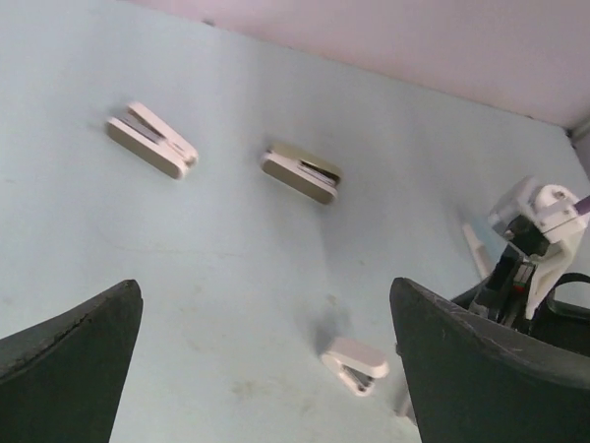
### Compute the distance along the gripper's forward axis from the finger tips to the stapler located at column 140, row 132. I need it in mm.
Roughly 318 millimeters.

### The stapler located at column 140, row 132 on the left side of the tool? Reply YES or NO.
YES

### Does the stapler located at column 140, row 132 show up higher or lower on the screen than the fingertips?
Higher.

